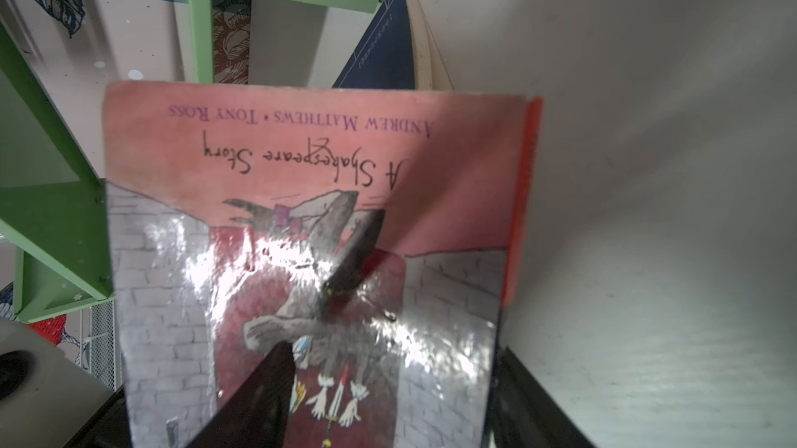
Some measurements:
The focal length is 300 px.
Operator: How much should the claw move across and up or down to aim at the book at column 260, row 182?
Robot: 3.9 cm left, 5.0 cm up
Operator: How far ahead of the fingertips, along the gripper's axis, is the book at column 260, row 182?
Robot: about 1.7 cm
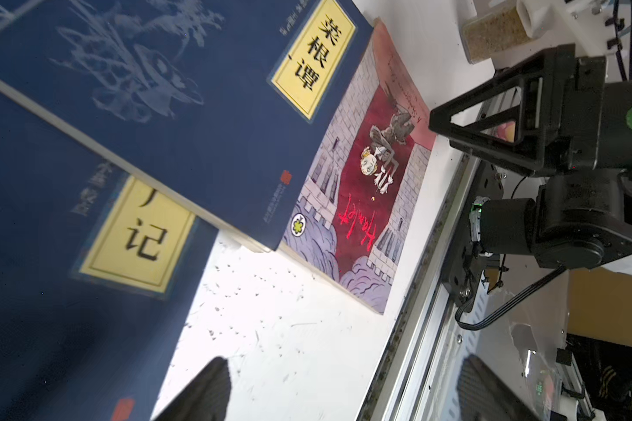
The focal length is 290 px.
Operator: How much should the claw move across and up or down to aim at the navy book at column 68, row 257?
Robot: 10.0 cm left, 2.3 cm up
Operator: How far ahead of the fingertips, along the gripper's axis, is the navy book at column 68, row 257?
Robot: about 2.5 cm
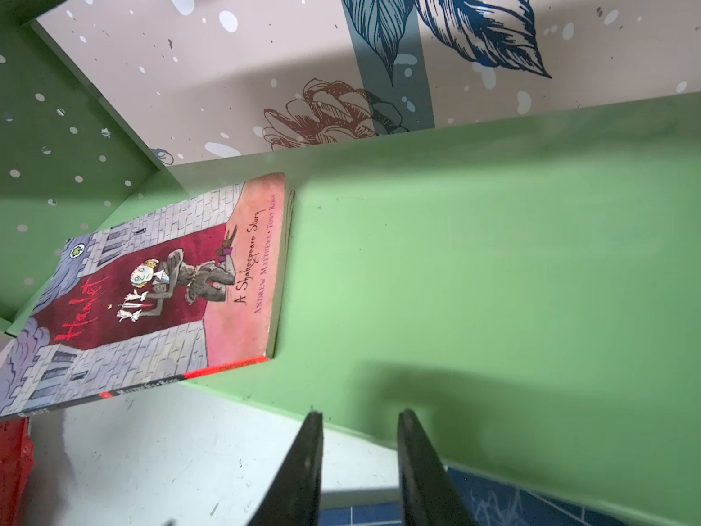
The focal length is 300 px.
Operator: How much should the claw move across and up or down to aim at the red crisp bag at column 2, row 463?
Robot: 33.5 cm left, 20.4 cm down
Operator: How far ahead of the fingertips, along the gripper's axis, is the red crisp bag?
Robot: about 10.6 cm
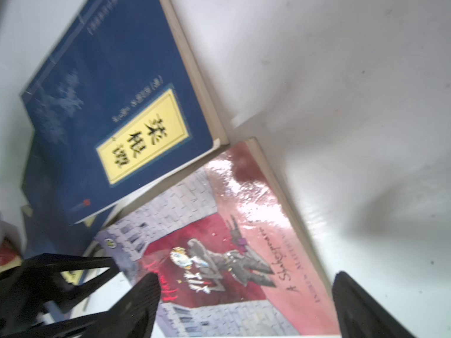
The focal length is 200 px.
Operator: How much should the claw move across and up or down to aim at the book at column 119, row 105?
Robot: 9.4 cm left, 6.2 cm up
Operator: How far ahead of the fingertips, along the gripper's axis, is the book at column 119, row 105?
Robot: about 8.4 cm
